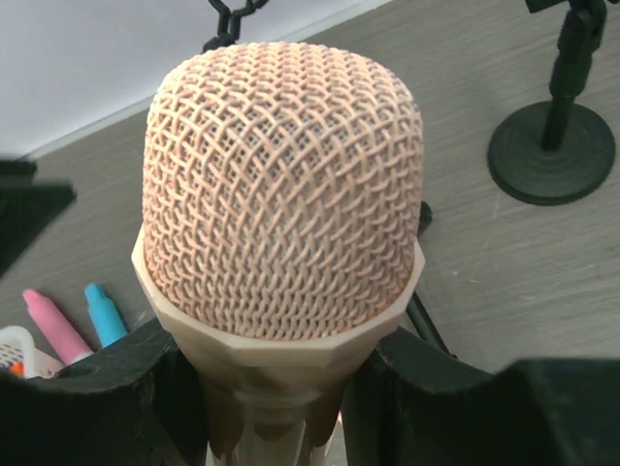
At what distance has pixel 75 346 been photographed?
1.740 feet

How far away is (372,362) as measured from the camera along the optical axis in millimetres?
84

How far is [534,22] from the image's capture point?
50.8 centimetres

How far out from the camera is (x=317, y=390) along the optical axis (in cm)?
8.6

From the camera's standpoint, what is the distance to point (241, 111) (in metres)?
0.064

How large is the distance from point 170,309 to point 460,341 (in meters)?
0.394

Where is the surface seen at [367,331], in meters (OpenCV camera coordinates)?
(0.010, 0.017, 0.078)

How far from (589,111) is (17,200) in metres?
0.484

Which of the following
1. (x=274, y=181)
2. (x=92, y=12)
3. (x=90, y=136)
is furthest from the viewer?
(x=90, y=136)

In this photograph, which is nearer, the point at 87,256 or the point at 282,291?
the point at 282,291

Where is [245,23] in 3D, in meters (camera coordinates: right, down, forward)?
(-0.091, -0.290, 0.615)

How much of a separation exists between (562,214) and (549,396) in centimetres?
45.6

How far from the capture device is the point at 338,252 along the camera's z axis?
7.0 centimetres

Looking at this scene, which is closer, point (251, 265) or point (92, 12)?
point (251, 265)

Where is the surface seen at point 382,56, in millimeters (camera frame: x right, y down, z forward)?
(89, -220, 562)

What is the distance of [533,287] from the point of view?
1.373ft

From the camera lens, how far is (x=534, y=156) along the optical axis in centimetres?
43.9

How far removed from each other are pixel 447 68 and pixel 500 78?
0.197 feet

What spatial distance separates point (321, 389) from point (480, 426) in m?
0.049

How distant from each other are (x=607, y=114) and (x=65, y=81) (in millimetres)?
689

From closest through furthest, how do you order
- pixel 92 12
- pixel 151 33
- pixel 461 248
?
pixel 461 248, pixel 92 12, pixel 151 33

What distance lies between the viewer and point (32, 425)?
0.039 meters

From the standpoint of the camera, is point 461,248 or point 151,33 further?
point 151,33
